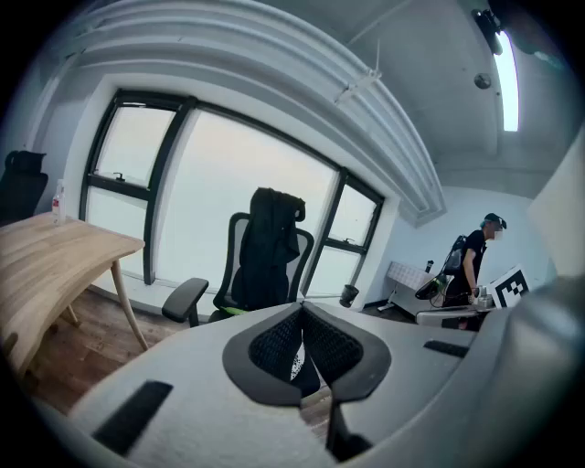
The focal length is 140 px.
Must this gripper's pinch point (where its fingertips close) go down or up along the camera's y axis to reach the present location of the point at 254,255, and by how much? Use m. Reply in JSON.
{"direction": "down", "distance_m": 0.061}

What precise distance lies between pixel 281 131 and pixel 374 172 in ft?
3.39

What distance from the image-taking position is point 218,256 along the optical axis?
3.884ft

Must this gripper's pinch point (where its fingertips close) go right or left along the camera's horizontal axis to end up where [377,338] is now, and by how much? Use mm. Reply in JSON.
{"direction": "right", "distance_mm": 32}

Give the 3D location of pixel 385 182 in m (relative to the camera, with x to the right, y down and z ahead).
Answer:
(1.050, -0.612, 1.420)

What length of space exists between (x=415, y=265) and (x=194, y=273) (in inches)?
129.68

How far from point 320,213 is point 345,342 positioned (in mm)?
1519

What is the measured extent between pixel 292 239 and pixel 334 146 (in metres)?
0.94

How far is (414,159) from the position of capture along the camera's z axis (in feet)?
3.57

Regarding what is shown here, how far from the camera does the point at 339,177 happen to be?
4.777ft

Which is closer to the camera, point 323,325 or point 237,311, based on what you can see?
point 323,325

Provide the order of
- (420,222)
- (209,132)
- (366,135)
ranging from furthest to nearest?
(420,222)
(366,135)
(209,132)

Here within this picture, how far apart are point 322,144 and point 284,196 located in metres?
0.70

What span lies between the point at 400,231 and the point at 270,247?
206.1 cm

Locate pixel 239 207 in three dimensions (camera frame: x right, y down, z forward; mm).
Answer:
(-505, -233, 1174)

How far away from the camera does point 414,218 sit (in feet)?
6.57

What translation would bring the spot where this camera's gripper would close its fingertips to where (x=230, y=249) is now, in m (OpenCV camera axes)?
(-0.363, 0.033, 0.594)

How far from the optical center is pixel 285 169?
1260 millimetres

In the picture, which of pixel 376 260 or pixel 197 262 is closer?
pixel 197 262

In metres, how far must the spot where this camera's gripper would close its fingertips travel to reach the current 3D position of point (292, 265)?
0.71

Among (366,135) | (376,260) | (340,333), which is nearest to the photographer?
(340,333)

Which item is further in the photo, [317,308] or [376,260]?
[376,260]

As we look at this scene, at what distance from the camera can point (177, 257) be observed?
3.385 feet

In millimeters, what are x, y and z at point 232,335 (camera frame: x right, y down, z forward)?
(-35, 55, 61)

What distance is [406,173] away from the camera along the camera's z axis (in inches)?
52.91

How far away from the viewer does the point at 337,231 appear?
1.67 m

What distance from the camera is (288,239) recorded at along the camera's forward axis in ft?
2.60
